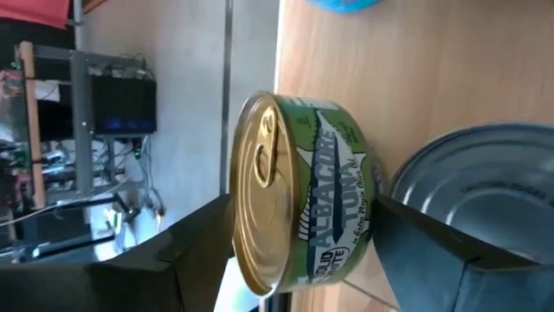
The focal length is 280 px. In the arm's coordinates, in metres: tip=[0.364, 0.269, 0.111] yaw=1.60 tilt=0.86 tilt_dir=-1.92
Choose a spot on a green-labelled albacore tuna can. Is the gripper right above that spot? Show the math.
Green-labelled albacore tuna can: at (299, 204)
Spot straight below the gripper: (304, 207)
Error right in the image ≈ 0.013 m
Error up in the image ≈ 0.007 m
Image right, in the arm's axes = (cos(yaw), sin(yaw)) = (cos(1.60), sin(1.60)) = (-0.029, 1.000)
Image up, in the arm's axes = (-sin(yaw), cos(yaw)) = (-1.000, -0.029)
Move = error right × image right + error up × image up = 0.013 × (-0.029, 1.000) + 0.007 × (-1.000, -0.029) = (-0.007, 0.013) m
Goal = tip + move = (0.364, 0.269) + (-0.007, 0.013) = (0.357, 0.282) m
Length of the move = √((-0.007)² + 0.013²) = 0.015 m
Lined up (within 0.02 m)? 0.015 < 0.02, so yes
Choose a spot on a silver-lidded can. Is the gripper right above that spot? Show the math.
Silver-lidded can: at (485, 199)
Spot straight below the gripper: (304, 207)
Error right in the image ≈ 0.050 m
Error up in the image ≈ 0.005 m
Image right, in the arm's axes = (cos(yaw), sin(yaw)) = (cos(1.60), sin(1.60)) = (-0.029, 1.000)
Image up, in the arm's axes = (-sin(yaw), cos(yaw)) = (-1.000, -0.029)
Move = error right × image right + error up × image up = 0.050 × (-0.029, 1.000) + 0.005 × (-1.000, -0.029) = (-0.006, 0.050) m
Goal = tip + move = (0.364, 0.269) + (-0.006, 0.050) = (0.358, 0.319) m
Length of the move = √((-0.006)² + 0.050²) = 0.050 m
Lined up (within 0.02 m)? 0.050 ≥ 0.02, so no
